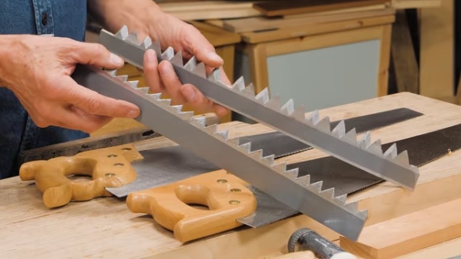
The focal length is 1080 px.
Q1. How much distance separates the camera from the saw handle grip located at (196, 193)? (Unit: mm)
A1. About 1490 millimetres from the camera.

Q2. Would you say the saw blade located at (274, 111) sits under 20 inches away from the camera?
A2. nope

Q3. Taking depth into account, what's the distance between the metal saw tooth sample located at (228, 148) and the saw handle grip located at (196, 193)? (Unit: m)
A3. I'd say 0.081 metres.

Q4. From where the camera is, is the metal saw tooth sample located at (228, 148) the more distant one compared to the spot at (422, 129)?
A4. nope

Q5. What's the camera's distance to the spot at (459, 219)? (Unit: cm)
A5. Maybe 146.6 centimetres.

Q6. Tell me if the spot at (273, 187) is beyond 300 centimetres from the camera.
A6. nope

